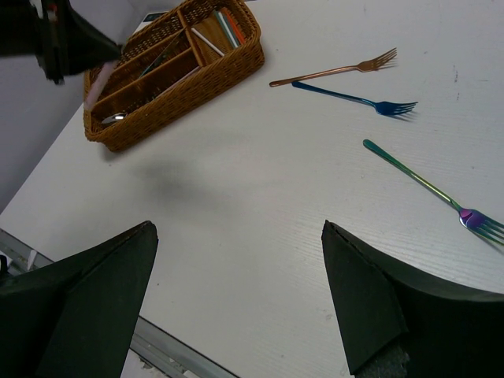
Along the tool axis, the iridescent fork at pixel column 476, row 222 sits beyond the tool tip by 106 mm.
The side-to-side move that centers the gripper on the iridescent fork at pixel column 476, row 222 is 250 mm to the right.
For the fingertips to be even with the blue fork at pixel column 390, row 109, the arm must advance 293 mm.
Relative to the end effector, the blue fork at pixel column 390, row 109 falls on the right.
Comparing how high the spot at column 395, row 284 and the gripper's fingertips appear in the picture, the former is lower.
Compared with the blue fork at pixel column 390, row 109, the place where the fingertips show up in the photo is lower.
